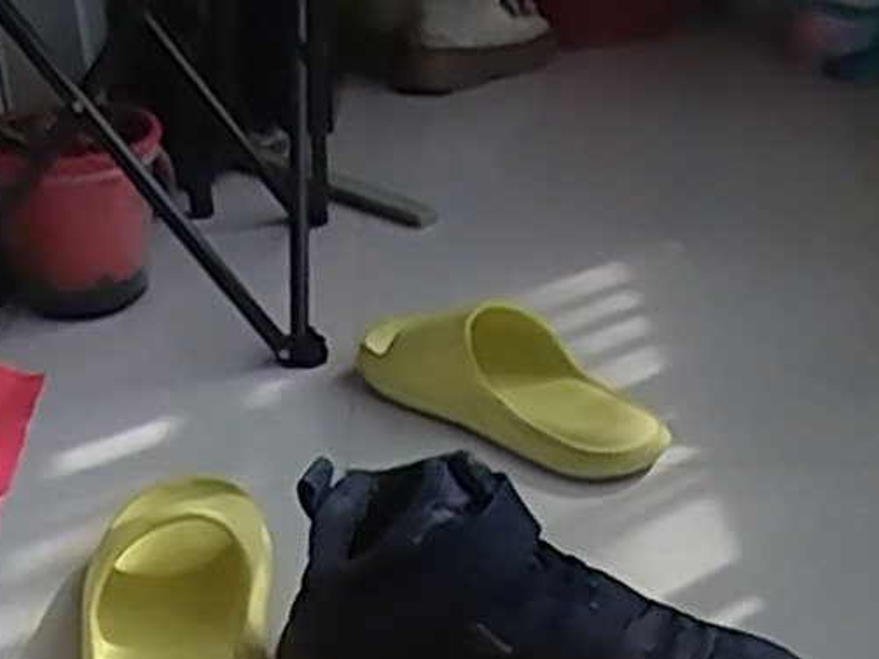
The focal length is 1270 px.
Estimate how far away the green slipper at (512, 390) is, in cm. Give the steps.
Opposite edges: (376, 324), (664, 452)
Actual size parallel to the image plane ≈ 23.1 cm
Size in the image = √((664 − 376)² + (452 − 324)²) = 315 px
Depth = focal length × actual size / size in the image = 1270 × 23.1 / 315 = 93.1 cm
